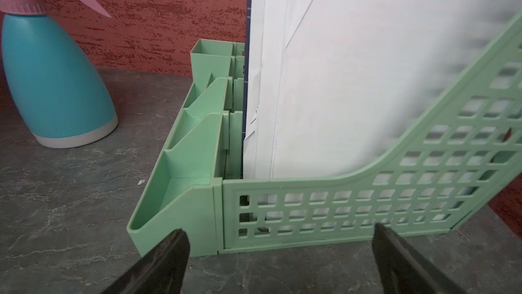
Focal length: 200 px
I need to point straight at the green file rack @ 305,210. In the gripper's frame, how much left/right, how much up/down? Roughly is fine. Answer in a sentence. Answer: The alignment correction needed for the green file rack @ 305,210 in the gripper's own frame is 2 cm right and 5 cm down.
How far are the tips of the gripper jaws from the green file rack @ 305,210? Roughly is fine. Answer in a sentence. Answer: The straight-line distance between the gripper tips and the green file rack @ 305,210 is 8 cm.
